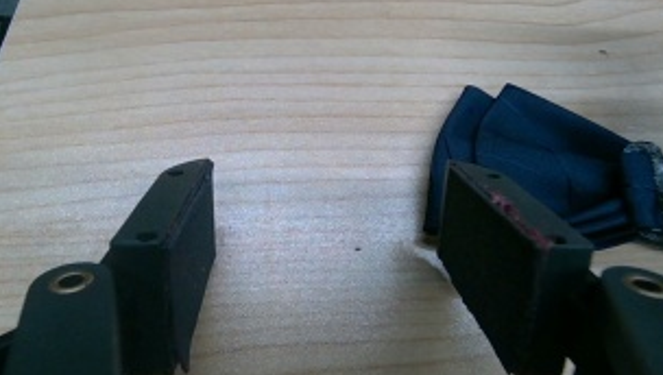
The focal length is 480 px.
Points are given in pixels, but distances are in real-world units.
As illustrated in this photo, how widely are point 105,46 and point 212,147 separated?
0.048 m

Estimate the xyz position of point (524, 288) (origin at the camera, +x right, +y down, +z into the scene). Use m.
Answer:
(0.028, 0.015, 0.073)

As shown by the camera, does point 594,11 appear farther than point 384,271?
Yes

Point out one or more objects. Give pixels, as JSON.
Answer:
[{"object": "bow tie", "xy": [561, 155]}]

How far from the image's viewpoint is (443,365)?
0.103m

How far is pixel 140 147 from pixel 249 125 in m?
0.029

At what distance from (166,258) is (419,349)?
6.1 centimetres

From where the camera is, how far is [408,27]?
15.3 centimetres

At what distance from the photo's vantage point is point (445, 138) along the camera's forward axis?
0.129 metres

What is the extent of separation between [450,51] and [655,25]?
7.7cm

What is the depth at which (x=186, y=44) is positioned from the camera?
0.136 m

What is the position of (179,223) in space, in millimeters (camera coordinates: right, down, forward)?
(-24, 6, 72)

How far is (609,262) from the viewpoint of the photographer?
0.346 feet

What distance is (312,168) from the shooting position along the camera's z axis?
121 mm

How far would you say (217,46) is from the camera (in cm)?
13.7

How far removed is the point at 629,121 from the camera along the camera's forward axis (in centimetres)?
14.6

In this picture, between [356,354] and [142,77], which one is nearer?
[356,354]

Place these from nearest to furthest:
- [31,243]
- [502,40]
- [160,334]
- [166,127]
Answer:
1. [160,334]
2. [31,243]
3. [166,127]
4. [502,40]
